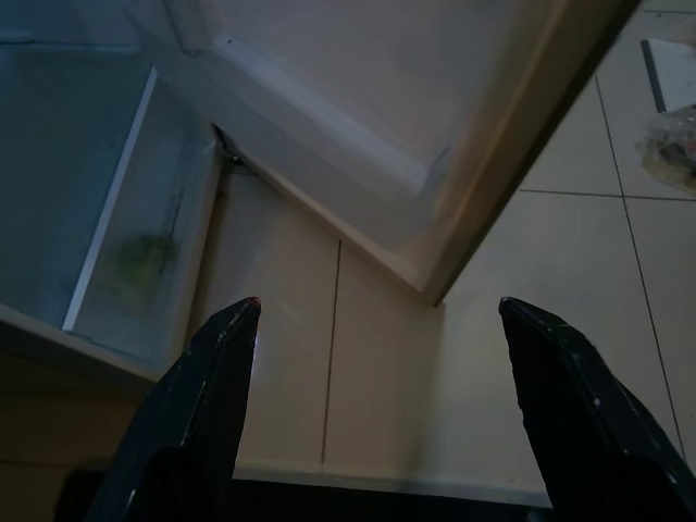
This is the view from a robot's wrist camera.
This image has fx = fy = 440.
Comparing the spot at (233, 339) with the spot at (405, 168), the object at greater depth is the spot at (405, 168).
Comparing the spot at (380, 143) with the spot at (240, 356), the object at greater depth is the spot at (380, 143).
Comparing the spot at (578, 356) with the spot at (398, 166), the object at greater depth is the spot at (398, 166).
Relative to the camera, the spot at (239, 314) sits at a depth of 0.09 metres.
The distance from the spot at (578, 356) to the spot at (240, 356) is 0.06 metres.
